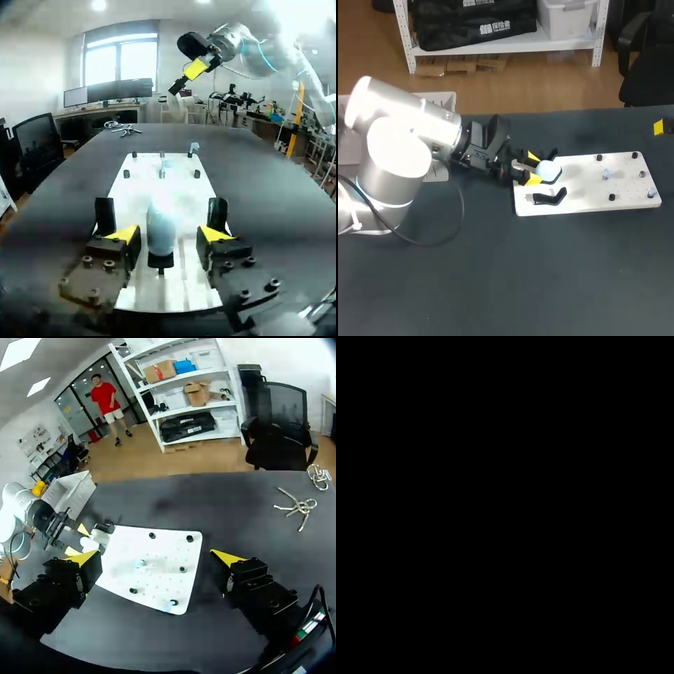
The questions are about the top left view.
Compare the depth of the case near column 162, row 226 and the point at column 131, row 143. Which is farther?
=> the point at column 131, row 143
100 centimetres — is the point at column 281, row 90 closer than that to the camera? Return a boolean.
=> false
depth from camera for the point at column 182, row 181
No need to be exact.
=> about 24 centimetres
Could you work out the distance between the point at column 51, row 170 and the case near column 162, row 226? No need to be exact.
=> about 127 centimetres
